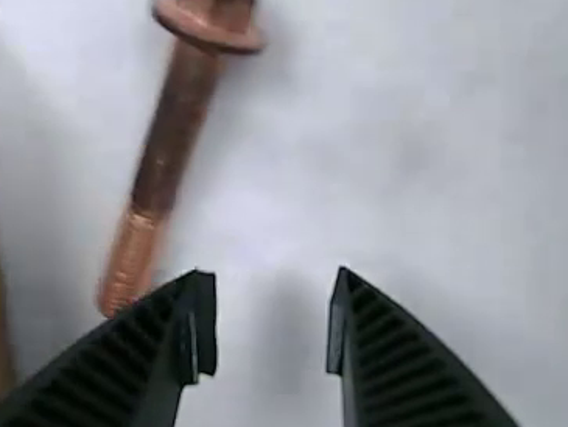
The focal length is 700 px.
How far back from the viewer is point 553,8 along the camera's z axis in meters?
0.131

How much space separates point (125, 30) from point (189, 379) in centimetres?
6.8

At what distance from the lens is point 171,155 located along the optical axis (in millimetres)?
135

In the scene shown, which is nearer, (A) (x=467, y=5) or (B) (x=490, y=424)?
(B) (x=490, y=424)

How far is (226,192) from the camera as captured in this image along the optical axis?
0.148 m

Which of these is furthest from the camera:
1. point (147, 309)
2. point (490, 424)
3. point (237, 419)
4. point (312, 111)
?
point (237, 419)

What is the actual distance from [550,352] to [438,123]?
0.193 feet

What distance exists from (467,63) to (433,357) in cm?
5.9

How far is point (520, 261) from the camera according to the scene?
0.151 meters

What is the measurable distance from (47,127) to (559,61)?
102mm

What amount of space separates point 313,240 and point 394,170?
23mm

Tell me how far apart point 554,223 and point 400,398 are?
0.066m

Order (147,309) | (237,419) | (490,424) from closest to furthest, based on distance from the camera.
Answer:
(490,424), (147,309), (237,419)

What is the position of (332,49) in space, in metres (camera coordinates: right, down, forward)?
(0.009, -0.032, 0.136)

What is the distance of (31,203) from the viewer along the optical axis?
5.97 inches

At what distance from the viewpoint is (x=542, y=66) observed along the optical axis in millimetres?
136

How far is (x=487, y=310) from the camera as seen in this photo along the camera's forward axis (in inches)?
6.14

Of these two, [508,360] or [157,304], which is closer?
[157,304]

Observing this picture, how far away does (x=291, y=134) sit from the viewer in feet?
0.468

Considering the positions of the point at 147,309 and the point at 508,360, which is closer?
the point at 147,309

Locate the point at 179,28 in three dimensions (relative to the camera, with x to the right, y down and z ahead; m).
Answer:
(-0.018, -0.031, 0.118)

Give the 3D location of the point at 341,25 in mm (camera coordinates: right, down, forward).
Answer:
(11, -36, 134)

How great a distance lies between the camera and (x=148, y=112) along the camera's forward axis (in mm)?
143
